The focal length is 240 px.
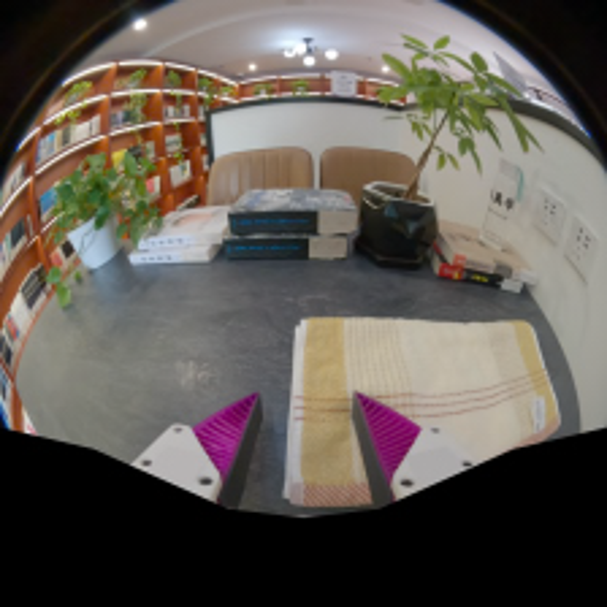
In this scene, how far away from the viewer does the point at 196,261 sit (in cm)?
39.1

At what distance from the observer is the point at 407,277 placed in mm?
345

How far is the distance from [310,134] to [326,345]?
4.350ft

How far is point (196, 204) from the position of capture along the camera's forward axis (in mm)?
2874

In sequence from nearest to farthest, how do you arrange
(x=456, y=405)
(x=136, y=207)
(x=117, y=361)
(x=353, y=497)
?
1. (x=353, y=497)
2. (x=456, y=405)
3. (x=117, y=361)
4. (x=136, y=207)

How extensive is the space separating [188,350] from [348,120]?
138.5 centimetres

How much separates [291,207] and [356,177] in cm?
57.4

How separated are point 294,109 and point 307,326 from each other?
4.415 feet

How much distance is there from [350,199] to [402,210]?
11.0cm

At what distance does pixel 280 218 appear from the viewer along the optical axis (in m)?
0.34

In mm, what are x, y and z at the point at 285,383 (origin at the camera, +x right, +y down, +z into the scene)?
(-18, 78, 221)

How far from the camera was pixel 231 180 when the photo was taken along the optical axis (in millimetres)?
787

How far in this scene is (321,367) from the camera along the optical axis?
0.21m

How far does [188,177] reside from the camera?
2574mm

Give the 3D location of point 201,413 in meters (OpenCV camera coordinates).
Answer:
(-0.097, 0.105, 0.194)

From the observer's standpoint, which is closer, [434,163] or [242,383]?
[242,383]

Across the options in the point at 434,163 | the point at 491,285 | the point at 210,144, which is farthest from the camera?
the point at 210,144

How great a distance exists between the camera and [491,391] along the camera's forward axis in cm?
17.4

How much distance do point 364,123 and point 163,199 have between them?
213.8 cm

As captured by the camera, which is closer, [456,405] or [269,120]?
[456,405]

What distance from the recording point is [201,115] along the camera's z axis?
7.587ft

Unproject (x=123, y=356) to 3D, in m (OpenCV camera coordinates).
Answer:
(-0.237, 0.070, 0.237)

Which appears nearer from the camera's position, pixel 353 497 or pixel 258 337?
pixel 353 497
